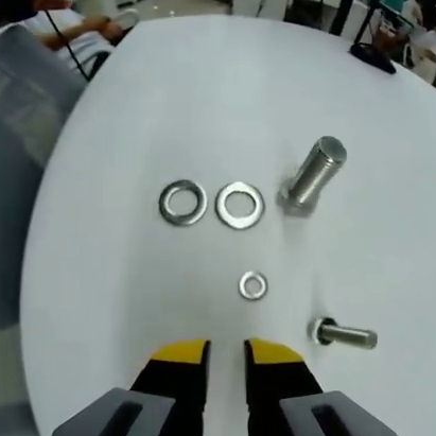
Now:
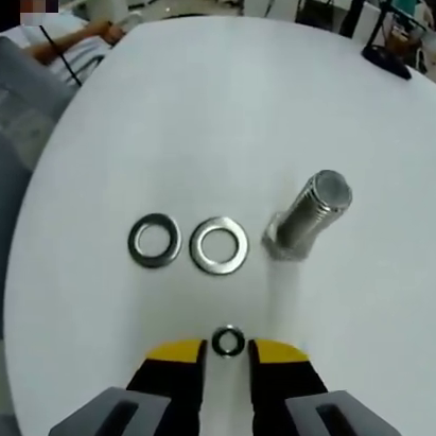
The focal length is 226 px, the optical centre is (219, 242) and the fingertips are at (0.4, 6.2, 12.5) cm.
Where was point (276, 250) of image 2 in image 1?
[288, 206]
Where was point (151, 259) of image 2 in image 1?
[180, 218]
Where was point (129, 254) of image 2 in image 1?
[160, 214]
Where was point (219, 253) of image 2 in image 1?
[240, 210]
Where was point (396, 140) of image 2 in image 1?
[382, 125]
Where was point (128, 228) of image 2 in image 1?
[158, 193]
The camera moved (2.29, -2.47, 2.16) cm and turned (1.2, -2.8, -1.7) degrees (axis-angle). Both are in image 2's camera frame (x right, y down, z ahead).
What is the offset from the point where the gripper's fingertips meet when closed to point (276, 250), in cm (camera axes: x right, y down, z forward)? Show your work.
Match in image 1: (288, 206)
Lens distortion: small
With the camera's turn undone = (288, 206) rotated by (-1.2, 2.8, 1.7) degrees = (301, 213)
Shift in y = 213 - 250 = -37 px
Pixels from centre = 213 - 242 = -29 px
Depth = (focal length * move down - pixels from centre * move ahead) / shift = (226 * (-2.47) - (-29) * 2.16) / (-37) = (-558.22 - (-62.64)) / (-37) = -495.58 / (-37) = 13.4 cm
Right of the camera = (x - centre x) * depth / focal length = (276 - 219) * 13.4 / 226 = 3.4 cm
Down from the camera = (y - centre y) * depth / focal length = (250 - 242) * 13.4 / 226 = 0.5 cm
Offset = (right, down, depth) - fingertips = (3.4, 0.5, 13.4) - (0.4, 6.2, 12.5) = (3.0, -5.7, 0.9) cm
Would the fingertips close on that exact spot? no
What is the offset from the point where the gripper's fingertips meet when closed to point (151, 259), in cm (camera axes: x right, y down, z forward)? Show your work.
Match in image 1: (180, 218)
Lens distortion: small
With the camera's turn undone = (180, 218) rotated by (-1.2, 2.8, 1.7) degrees = (192, 222)
Shift in x = 192 - 151 = 41 px
Pixels from centre = 192 - 219 = -27 px
Depth = (focal length * move right - pixels from centre * move ahead) / shift = (226 * 2.29 - (-27) * 2.16) / 41 = (517.54 - (-58.32)) / 41 = 575.86 / 41 = 14.0 cm
Right of the camera ≈ -4.4 cm
Down from the camera ≈ 1.1 cm
Offset = (right, down, depth) - fingertips = (-4.4, 1.1, 14.0) - (0.4, 6.2, 12.5) = (-4.8, -5.1, 1.5) cm
Would the fingertips close on that exact spot? no
